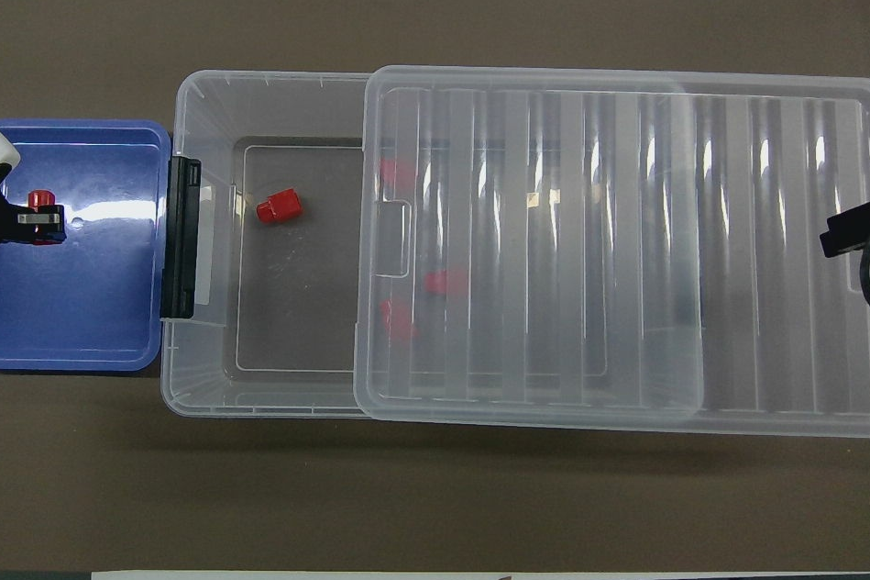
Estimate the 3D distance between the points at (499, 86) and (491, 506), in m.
0.527
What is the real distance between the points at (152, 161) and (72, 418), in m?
0.354
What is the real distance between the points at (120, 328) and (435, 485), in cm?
46.7
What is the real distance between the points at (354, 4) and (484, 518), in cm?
72.4
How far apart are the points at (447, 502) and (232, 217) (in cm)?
47.5
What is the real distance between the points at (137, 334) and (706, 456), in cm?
76.8
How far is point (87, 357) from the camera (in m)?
0.822
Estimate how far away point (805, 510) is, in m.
0.815
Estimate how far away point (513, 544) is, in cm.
81.4
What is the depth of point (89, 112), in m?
0.878
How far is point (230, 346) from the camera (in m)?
0.840
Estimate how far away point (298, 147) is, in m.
0.876
